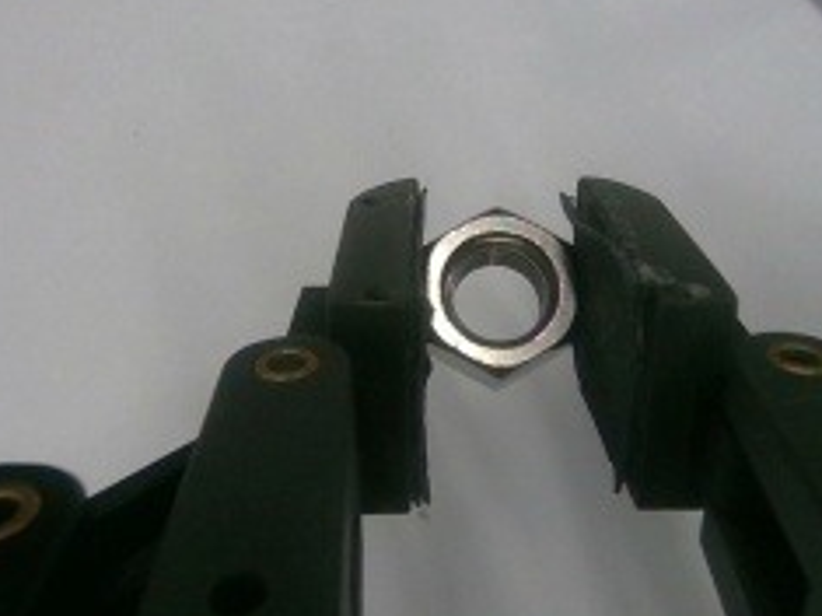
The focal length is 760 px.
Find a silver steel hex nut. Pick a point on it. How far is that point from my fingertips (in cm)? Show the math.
Where the fingertips would meet: pixel (503, 306), depth ≈ 11.2 cm
Silver steel hex nut: pixel (498, 239), depth ≈ 10.0 cm
Forward = object depth - fingertip depth = 10.0 - 11.2 = -1.2 cm
Right of the fingertips ≈ -0.2 cm
Down from the fingertips ≈ -0.9 cm
Total distance = √(forward² + right² + down²) = √((-1.2)² + (-0.2)² + (-0.9)²) = 1.5 cm
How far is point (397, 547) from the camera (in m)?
0.127
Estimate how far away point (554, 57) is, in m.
0.149
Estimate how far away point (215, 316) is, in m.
0.151
